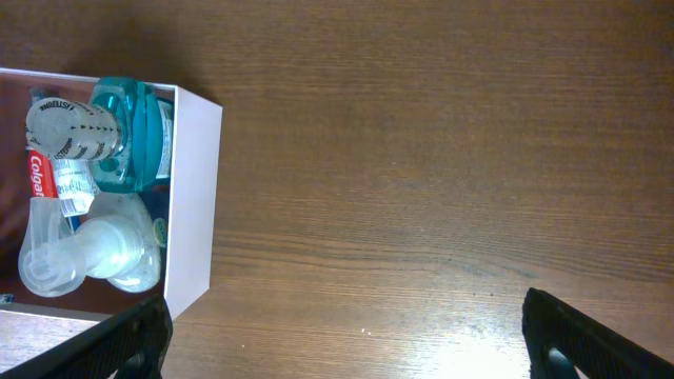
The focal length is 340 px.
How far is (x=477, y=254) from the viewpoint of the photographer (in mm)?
346

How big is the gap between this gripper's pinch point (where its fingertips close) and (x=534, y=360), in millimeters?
54

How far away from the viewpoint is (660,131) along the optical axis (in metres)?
0.331

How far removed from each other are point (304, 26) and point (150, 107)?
176mm

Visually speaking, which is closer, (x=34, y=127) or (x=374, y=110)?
(x=34, y=127)

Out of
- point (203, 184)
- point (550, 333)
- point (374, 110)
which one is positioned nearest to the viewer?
point (550, 333)

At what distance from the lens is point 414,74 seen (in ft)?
1.104

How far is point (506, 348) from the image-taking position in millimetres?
352

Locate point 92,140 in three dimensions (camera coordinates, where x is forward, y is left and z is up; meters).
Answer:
(0.189, 0.135, 0.027)

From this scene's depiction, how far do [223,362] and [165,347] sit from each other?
12.44 inches

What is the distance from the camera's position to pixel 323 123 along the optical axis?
34.3 cm

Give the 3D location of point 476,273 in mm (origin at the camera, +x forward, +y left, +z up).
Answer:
(348, -146, -87)

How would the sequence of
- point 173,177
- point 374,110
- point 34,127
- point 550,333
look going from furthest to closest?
point 374,110 → point 173,177 → point 34,127 → point 550,333

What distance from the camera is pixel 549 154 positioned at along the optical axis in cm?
33.7

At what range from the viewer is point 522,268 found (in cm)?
34.6

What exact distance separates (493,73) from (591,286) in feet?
0.782

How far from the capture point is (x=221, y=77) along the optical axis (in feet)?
1.128

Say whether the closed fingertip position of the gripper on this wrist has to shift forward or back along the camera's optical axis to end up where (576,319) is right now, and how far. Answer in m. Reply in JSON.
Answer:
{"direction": "back", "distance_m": 0.020}

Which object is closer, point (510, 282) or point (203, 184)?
point (203, 184)

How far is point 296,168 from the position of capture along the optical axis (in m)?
0.347

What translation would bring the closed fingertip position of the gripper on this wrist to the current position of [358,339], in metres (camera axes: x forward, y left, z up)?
(0.263, -0.026, -0.124)

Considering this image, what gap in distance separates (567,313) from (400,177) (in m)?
0.269

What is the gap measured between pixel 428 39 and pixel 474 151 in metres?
0.119

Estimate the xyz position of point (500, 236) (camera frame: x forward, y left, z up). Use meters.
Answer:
(0.344, -0.169, -0.049)

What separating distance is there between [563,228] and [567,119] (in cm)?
10.9

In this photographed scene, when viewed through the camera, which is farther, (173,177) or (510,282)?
(510,282)

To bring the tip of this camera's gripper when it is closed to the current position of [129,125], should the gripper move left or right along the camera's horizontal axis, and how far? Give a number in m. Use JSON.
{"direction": "left", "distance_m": 0.133}
